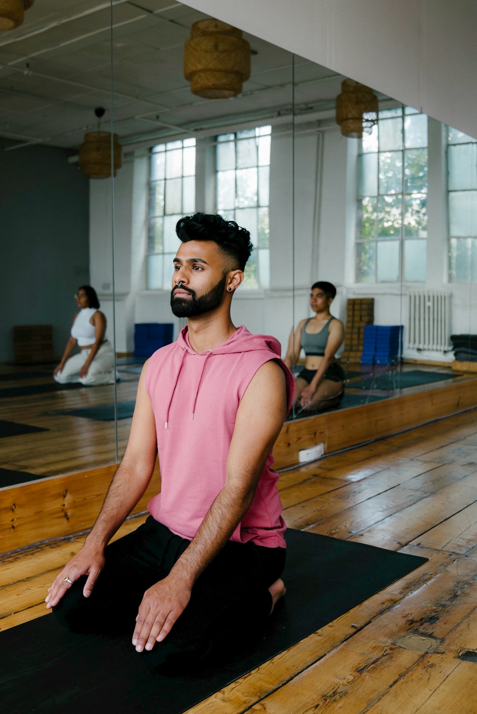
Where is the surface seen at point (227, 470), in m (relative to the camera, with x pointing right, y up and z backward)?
(-0.03, -0.30, -1.84)

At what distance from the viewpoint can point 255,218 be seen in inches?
143

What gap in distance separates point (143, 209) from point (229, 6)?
42.8 inches

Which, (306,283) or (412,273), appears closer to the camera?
(306,283)

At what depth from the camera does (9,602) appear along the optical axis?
220cm

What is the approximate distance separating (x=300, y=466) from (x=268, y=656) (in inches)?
87.6

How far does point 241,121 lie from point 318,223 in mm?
889

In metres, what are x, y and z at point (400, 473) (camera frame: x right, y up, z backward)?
(0.91, -0.65, -3.92)

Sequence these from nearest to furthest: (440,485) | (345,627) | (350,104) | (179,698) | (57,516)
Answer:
(179,698) < (345,627) < (57,516) < (440,485) < (350,104)

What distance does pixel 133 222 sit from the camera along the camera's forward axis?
2963 mm

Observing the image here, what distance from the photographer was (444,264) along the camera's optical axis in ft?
17.9

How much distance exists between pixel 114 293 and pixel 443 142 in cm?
356

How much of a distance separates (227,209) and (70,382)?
125 cm

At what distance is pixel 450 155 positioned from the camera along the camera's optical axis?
5.50 meters

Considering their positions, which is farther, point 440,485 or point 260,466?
point 440,485

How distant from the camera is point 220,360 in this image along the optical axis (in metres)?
1.98

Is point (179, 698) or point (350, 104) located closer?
point (179, 698)

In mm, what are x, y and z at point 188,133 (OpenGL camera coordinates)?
(-228, 1017, -3168)

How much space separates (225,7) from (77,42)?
2.92ft

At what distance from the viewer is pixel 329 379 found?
4332 millimetres

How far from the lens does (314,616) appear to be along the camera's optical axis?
2094 mm

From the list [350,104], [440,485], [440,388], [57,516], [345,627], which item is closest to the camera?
[345,627]

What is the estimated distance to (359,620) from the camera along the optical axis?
209 centimetres
